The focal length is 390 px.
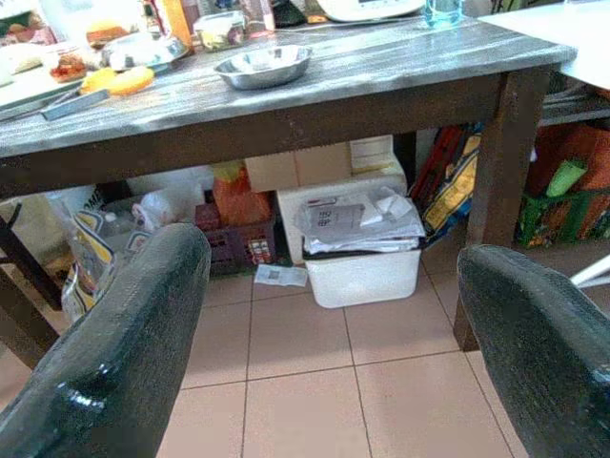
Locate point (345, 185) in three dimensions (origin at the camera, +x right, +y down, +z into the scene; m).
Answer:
(0.117, -0.124, 1.151)

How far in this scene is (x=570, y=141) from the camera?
3.403 feet

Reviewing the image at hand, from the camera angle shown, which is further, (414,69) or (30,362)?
(30,362)

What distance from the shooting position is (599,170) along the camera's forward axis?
100.8 cm

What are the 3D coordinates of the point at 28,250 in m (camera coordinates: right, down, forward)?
(-0.890, 0.075, 1.225)

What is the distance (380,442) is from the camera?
2.766 ft

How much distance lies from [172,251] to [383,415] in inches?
36.80

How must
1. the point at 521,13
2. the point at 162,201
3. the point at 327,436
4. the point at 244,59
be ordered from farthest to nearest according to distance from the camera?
the point at 162,201, the point at 327,436, the point at 521,13, the point at 244,59

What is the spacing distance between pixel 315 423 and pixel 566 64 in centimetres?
85.3

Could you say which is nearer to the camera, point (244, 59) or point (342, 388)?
point (244, 59)

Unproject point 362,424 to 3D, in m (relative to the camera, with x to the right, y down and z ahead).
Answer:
(0.130, 0.453, 0.880)

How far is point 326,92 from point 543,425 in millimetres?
510

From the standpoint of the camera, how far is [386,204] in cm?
104.8

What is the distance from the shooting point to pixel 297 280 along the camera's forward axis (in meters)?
1.28

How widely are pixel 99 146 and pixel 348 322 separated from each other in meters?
0.80

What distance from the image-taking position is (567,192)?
41.31 inches

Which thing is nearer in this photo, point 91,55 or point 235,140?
point 235,140

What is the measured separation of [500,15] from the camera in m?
0.76

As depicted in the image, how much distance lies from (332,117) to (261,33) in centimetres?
53.3

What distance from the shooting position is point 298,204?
3.856ft

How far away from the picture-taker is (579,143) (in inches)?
40.25

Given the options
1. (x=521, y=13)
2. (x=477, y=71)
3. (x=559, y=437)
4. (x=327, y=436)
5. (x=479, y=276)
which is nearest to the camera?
(x=559, y=437)

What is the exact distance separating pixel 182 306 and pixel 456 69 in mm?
545
